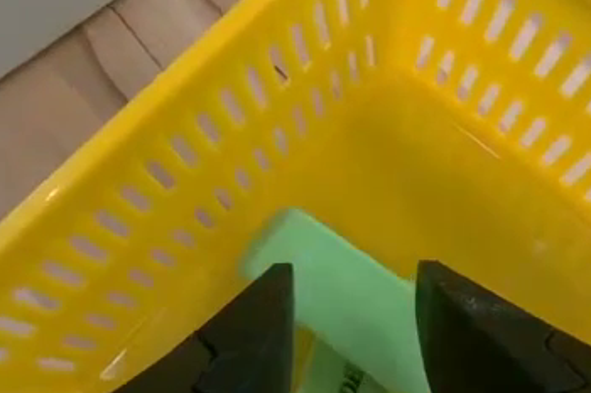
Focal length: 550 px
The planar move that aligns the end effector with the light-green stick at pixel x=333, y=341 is 6 mm left and 15 mm down.
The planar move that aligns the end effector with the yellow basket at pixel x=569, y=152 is 51 mm right and 20 mm up.
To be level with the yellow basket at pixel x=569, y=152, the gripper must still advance 32 mm.
